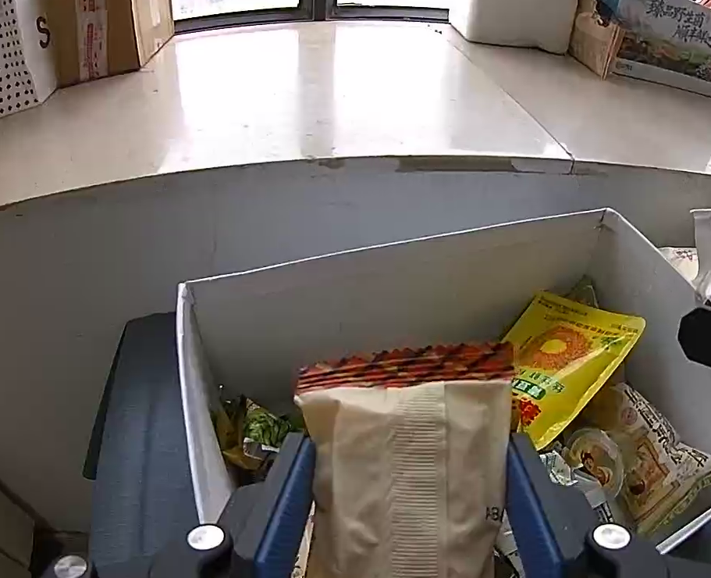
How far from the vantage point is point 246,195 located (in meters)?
0.330

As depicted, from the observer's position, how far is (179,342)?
20.5 cm

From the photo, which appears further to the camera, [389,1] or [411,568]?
[389,1]

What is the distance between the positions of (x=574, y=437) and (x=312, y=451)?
20.4cm

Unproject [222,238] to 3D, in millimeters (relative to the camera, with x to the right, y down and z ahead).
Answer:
(-101, -38, 350)

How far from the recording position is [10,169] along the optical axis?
34.5 cm

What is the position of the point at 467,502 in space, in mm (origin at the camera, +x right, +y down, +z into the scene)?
(24, 46, 95)

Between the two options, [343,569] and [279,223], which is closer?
[343,569]

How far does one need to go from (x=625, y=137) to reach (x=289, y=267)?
347 mm

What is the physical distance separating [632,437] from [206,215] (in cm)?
32.3

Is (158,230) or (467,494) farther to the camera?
(158,230)

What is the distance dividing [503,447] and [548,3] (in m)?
0.690

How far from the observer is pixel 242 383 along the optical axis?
0.968ft

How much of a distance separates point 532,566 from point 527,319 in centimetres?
26.4

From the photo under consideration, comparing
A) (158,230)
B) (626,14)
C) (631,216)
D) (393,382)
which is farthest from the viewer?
(626,14)

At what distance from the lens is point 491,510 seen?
3.72 inches

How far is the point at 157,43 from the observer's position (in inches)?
23.30

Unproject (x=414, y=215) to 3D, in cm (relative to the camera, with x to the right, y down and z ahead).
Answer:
(4.4, -5.5, 35.7)

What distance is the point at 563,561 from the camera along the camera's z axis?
6.2 centimetres

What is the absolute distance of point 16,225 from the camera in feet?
1.017

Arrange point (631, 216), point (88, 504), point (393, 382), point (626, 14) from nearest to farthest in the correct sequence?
point (393, 382) → point (631, 216) → point (626, 14) → point (88, 504)

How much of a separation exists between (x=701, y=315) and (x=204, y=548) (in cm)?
15.2

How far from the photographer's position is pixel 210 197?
0.327 metres
